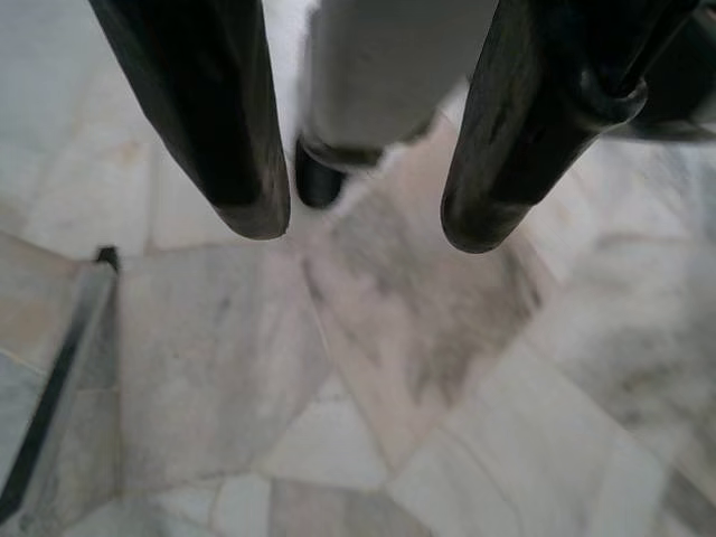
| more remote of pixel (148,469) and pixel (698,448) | Pixel (698,448) |
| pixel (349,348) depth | 63.2 cm |
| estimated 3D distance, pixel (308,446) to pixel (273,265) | 25.7 cm |
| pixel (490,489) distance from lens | 67.0 cm |
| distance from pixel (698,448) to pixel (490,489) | 41.8 cm |
